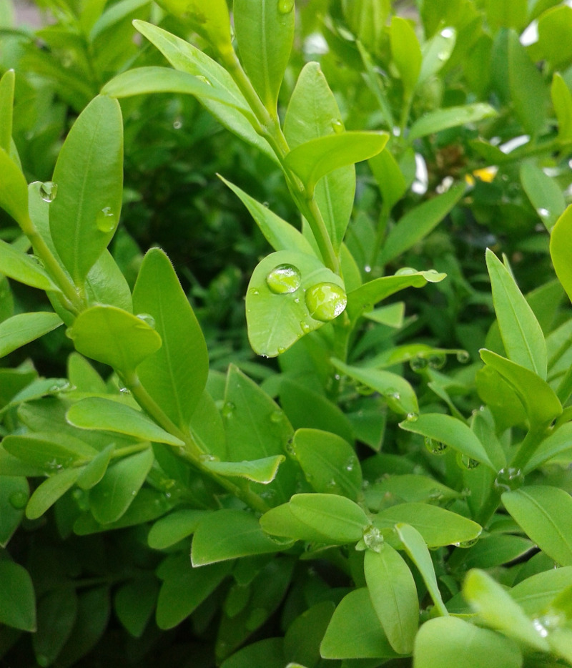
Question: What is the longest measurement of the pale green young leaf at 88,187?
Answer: End to end, the pale green young leaf at 88,187 spans about 0.020m.

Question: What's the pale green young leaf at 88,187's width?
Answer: The real-world width of the pale green young leaf at 88,187 is close to 0.007m.

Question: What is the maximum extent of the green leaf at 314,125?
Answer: The physical length of the green leaf at 314,125 comes to roughly 0.022m.

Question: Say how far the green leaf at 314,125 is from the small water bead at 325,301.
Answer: Straight-line distance, the green leaf at 314,125 to the small water bead at 325,301: 0.026m.

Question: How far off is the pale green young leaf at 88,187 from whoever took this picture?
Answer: Measured from the camera, the pale green young leaf at 88,187 is 0.098m away.

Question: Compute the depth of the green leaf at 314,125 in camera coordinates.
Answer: In camera coordinates, the green leaf at 314,125 has a depth of 0.110m.

